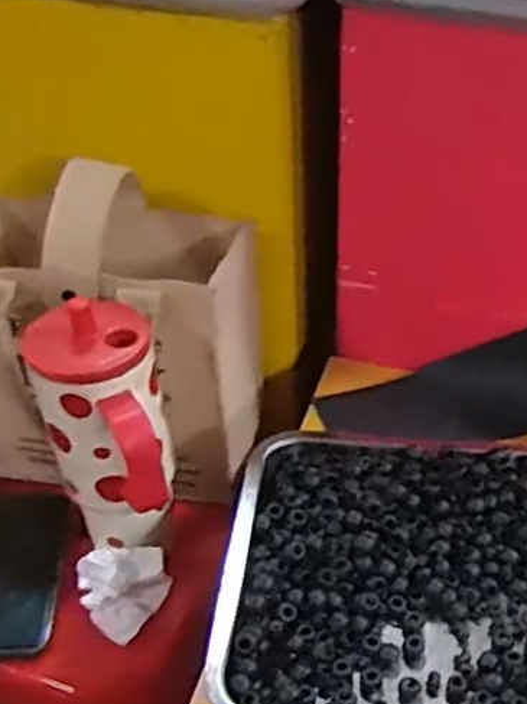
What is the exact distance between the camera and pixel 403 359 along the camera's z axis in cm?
79.3

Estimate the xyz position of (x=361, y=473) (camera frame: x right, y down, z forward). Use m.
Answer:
(0.073, 0.091, 0.624)

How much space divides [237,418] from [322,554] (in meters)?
0.200

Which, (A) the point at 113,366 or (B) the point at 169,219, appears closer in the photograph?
(A) the point at 113,366

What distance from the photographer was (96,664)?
0.662 meters

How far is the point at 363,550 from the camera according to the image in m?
0.575

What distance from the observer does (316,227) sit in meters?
0.803

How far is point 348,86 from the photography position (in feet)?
2.178

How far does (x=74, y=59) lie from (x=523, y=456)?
1051mm

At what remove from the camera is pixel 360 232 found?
730 mm

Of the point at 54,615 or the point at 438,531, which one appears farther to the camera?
the point at 54,615

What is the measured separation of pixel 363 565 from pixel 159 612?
19.6 centimetres

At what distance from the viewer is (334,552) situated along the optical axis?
0.571 meters

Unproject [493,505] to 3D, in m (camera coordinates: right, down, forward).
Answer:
(0.169, 0.112, 0.604)

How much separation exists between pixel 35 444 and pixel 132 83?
0.858 m

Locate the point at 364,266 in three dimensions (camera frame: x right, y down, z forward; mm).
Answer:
(89, -71, 747)

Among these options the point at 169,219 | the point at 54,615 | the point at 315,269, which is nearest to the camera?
the point at 54,615

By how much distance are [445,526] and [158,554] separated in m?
0.238

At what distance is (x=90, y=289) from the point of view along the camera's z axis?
2.202ft

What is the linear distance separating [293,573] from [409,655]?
9.5cm

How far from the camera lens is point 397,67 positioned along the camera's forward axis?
0.644 m

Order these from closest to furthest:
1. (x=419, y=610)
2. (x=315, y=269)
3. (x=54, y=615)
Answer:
(x=419, y=610) < (x=54, y=615) < (x=315, y=269)
